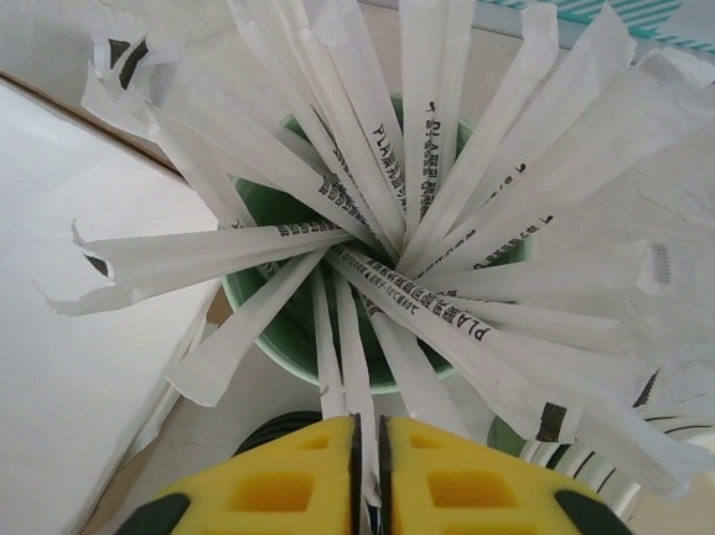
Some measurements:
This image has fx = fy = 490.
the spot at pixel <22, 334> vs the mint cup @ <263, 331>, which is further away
the spot at pixel <22, 334>
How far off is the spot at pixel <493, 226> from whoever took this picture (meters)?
0.150 m
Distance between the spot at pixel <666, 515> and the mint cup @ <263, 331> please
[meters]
0.190 m
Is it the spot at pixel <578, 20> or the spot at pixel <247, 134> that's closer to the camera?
the spot at pixel <247, 134>
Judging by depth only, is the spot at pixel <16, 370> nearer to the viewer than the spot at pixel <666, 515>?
nope
